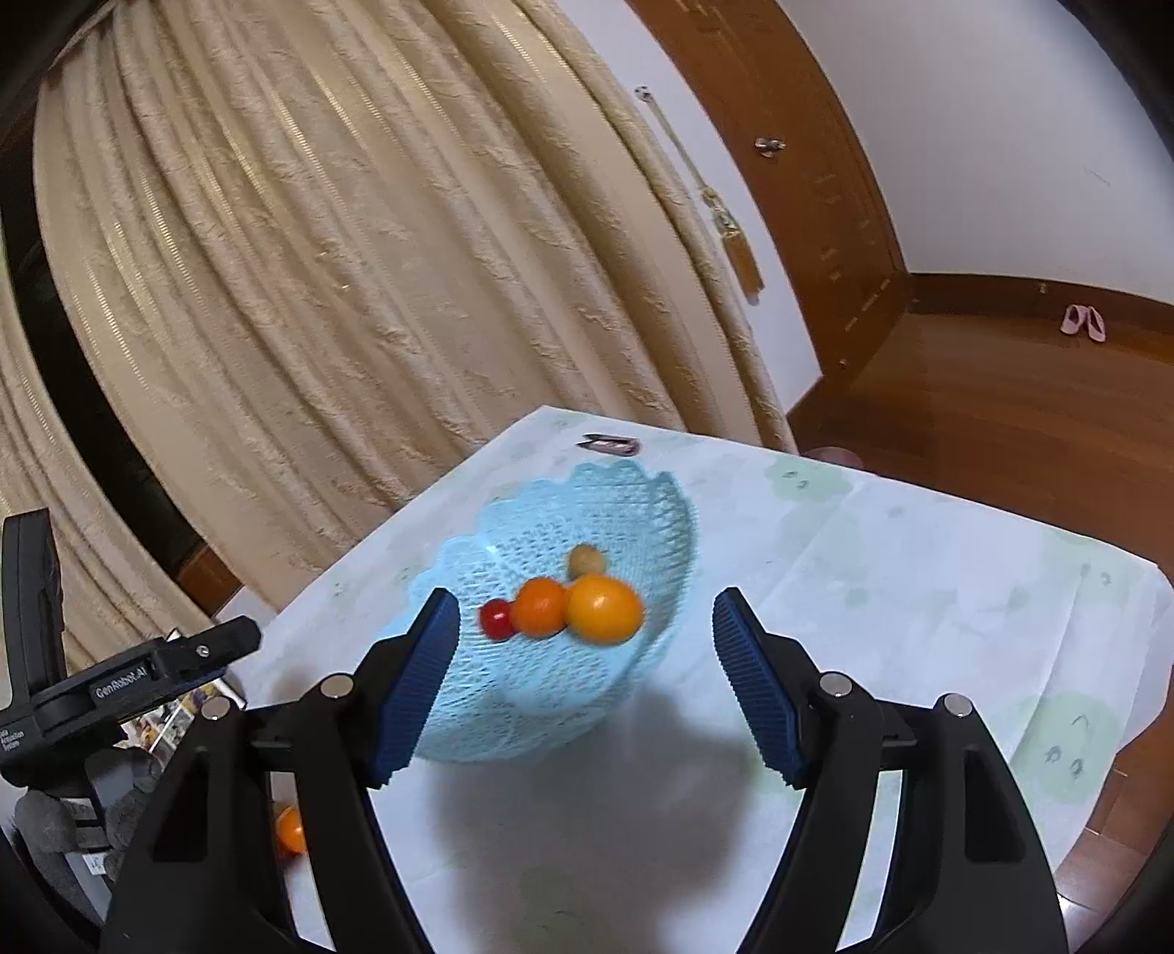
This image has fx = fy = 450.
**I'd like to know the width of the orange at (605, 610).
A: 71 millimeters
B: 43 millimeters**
B

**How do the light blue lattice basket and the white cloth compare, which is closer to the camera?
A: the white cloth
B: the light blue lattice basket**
A

